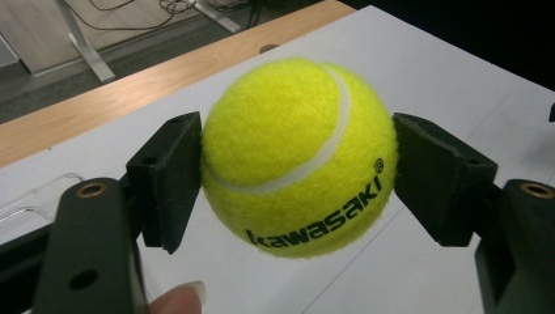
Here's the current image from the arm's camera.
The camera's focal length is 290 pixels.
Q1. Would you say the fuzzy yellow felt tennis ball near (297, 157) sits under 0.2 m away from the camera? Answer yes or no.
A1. Yes

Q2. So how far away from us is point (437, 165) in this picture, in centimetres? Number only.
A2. 7.7

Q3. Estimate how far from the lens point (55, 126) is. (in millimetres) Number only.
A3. 363

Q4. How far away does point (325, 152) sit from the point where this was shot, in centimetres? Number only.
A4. 6.4

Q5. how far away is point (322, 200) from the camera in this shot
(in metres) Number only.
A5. 0.065

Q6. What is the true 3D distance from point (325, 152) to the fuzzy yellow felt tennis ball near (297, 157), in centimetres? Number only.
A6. 0.6

